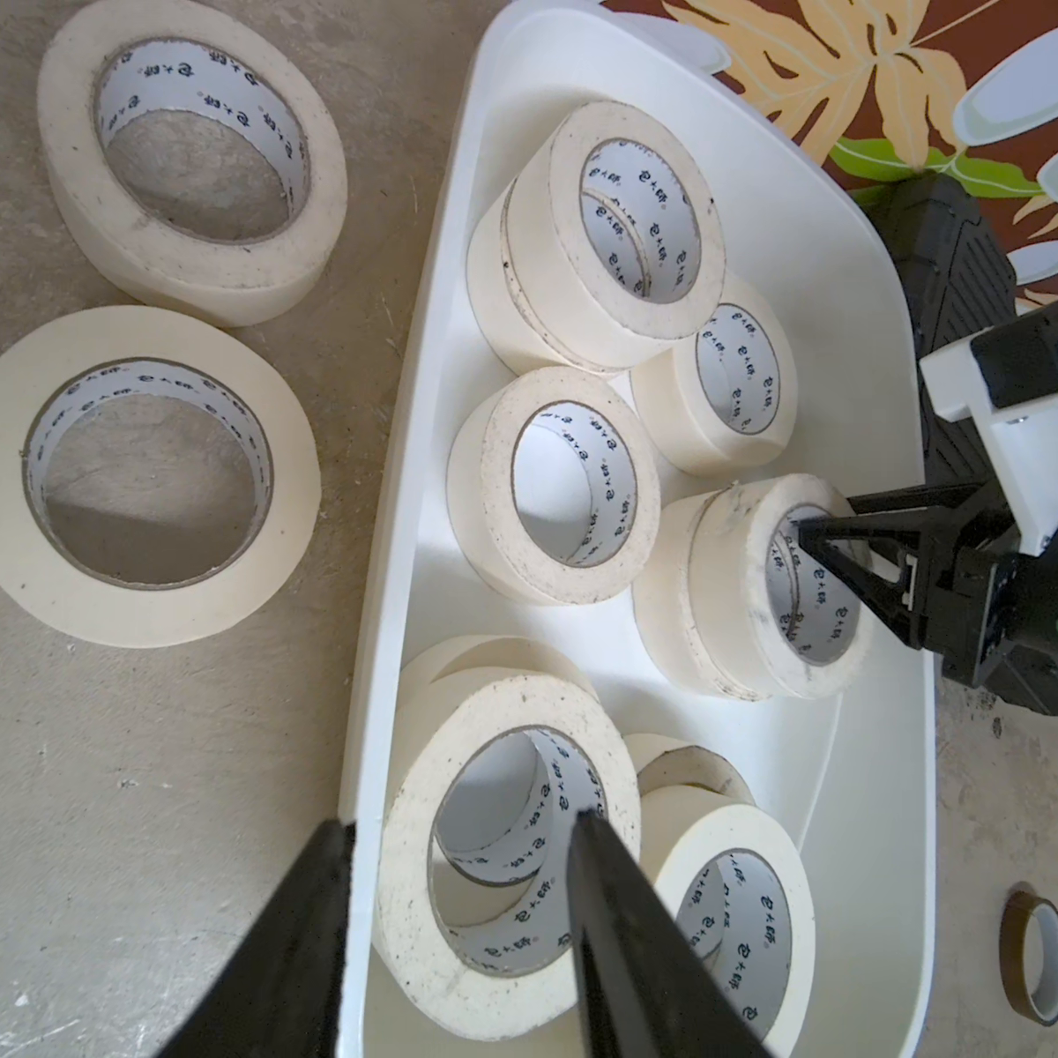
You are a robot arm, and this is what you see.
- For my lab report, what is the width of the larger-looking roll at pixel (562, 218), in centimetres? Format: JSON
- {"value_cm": 14.0}
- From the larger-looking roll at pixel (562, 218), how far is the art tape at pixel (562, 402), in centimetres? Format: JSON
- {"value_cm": 8.0}
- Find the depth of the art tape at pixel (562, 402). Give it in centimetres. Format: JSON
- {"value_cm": 30.3}
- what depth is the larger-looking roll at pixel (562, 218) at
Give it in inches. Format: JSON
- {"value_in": 10.6}
